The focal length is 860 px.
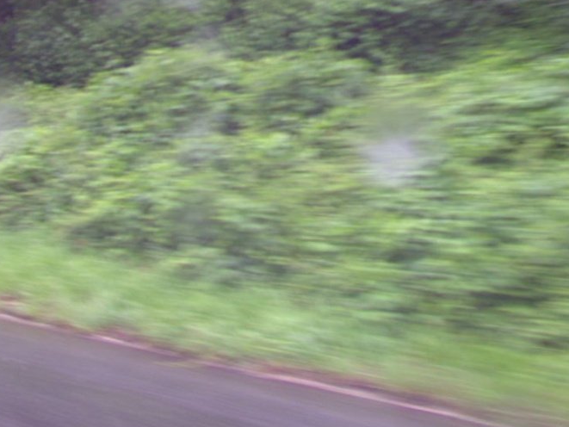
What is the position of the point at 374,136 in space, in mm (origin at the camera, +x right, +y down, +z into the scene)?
(862, -738, 8476)

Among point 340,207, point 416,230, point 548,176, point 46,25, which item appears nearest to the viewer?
point 416,230

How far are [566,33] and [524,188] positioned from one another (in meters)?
8.25

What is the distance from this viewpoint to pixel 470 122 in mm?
7946

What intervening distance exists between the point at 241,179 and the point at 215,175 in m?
0.30

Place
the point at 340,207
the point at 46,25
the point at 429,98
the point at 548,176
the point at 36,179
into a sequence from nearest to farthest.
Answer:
the point at 548,176
the point at 340,207
the point at 429,98
the point at 36,179
the point at 46,25

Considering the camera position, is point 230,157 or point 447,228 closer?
point 447,228

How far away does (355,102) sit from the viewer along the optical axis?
884 cm

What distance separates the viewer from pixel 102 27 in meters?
17.5

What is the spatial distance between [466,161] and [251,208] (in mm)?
1740

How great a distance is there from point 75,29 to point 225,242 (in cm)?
1255

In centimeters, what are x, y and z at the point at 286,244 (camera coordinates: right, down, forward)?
(0, 22, 668)

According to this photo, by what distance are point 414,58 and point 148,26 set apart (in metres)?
5.28

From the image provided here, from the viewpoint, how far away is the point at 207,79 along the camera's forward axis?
365 inches

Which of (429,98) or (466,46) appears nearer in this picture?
(429,98)

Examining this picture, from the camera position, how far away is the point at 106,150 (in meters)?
9.24

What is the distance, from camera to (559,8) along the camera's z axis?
14443 millimetres

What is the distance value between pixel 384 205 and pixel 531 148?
1.63 metres

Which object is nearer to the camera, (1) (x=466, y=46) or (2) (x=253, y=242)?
(2) (x=253, y=242)

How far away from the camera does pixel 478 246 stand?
5.47m

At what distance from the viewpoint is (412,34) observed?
14.1 meters

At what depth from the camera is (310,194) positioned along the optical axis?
23.0 ft

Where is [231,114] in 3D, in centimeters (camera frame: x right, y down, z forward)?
(-56, -102, 905)
